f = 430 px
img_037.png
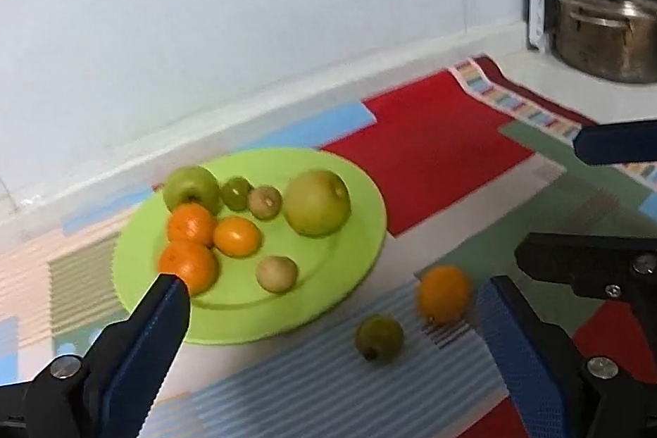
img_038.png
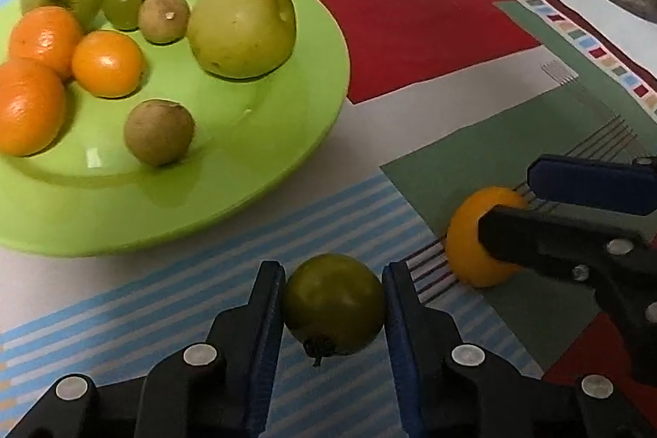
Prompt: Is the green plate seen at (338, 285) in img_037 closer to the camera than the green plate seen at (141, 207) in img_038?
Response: no

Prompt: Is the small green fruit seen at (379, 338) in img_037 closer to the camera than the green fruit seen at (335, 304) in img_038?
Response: no

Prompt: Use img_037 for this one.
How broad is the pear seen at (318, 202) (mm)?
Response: 51mm

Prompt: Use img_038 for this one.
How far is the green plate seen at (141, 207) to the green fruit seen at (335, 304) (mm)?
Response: 78mm

